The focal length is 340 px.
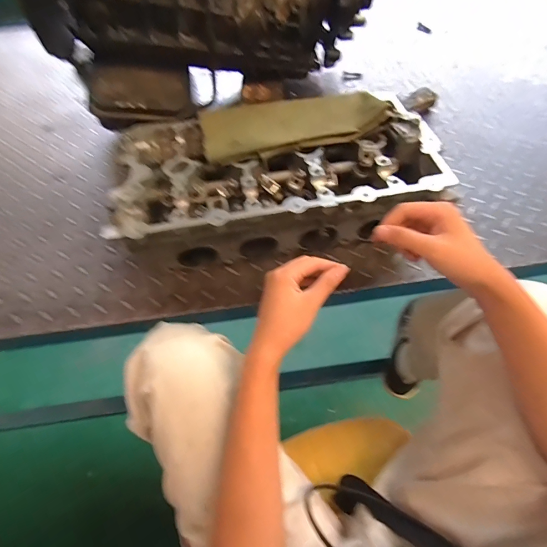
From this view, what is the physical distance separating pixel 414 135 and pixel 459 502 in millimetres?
473

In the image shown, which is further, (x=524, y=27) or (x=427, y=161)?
(x=524, y=27)

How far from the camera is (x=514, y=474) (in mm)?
372

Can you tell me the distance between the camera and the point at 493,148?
67.7 cm

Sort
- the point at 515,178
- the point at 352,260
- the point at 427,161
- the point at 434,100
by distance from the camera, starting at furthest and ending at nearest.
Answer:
the point at 434,100 > the point at 515,178 > the point at 352,260 > the point at 427,161

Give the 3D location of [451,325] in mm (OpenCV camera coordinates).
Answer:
(260, 76, 500)

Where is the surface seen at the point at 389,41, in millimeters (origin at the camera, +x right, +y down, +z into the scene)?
(307, -615, 906)

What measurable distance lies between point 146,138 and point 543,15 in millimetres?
1167

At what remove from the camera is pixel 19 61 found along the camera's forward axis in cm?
93.2

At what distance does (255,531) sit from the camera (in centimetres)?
31.7

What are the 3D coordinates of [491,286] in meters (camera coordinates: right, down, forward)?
(0.216, 0.013, 0.338)

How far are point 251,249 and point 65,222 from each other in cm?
34.8

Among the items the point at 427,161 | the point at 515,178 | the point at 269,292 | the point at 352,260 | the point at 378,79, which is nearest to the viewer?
the point at 269,292

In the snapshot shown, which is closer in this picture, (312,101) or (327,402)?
(312,101)

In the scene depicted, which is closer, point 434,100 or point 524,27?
point 434,100

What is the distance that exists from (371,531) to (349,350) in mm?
775

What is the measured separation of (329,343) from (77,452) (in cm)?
83.9

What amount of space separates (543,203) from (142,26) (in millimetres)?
792

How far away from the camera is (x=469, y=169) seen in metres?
0.643

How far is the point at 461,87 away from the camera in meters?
0.815

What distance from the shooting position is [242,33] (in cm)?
67.4

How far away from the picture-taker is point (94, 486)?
38.68 inches

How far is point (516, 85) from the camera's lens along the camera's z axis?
806 millimetres
